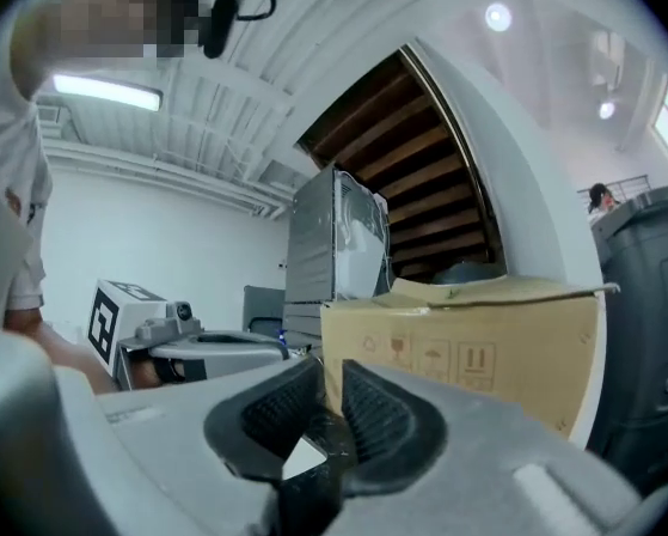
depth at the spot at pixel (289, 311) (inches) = 44
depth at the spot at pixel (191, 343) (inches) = 5
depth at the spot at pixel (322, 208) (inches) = 41
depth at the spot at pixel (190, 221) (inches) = 77
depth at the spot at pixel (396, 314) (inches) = 11
